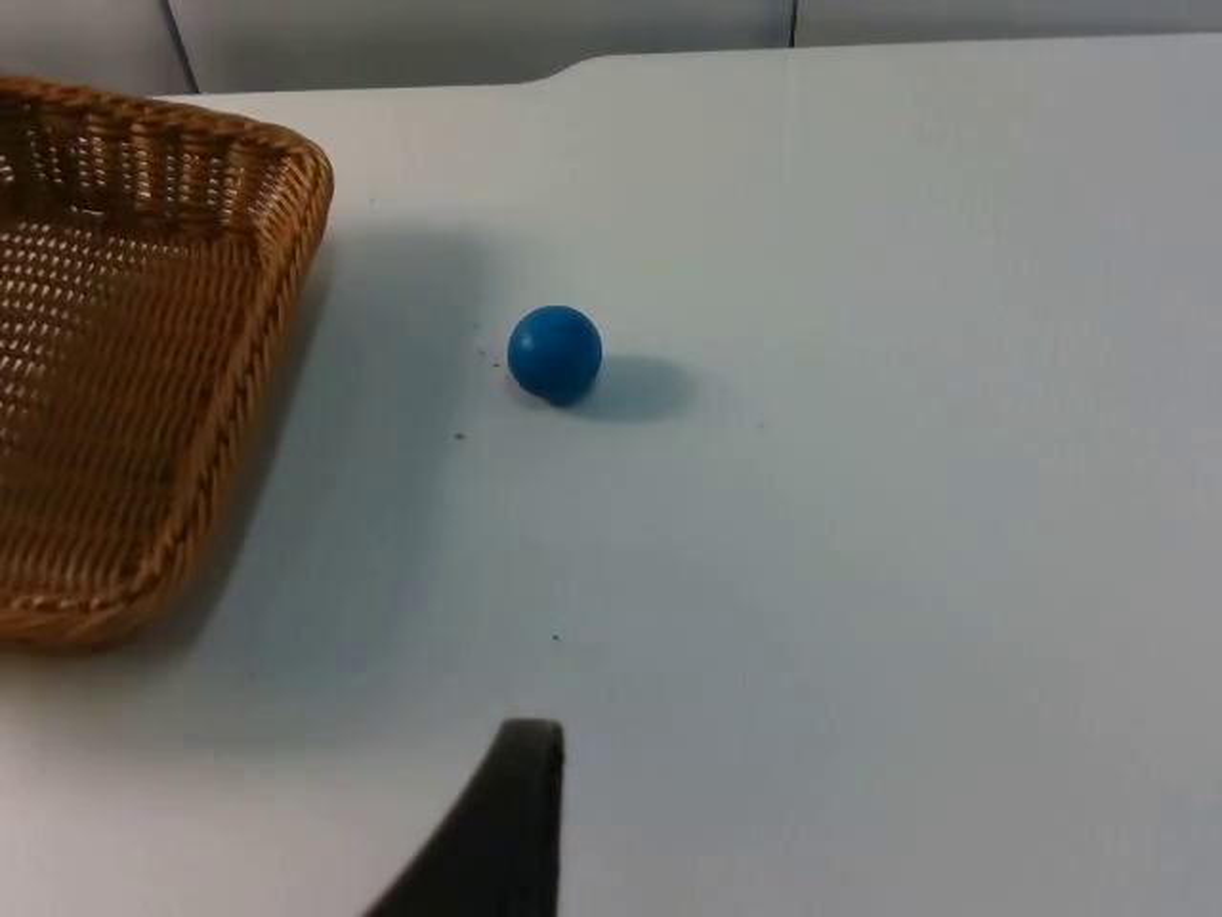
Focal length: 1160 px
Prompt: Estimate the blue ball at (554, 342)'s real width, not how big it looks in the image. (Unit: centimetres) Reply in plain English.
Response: The width across the blue ball at (554, 342) works out to 4.1 cm.

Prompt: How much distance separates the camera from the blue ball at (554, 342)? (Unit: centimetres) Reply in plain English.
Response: The blue ball at (554, 342) sits 49.8 cm from the camera.

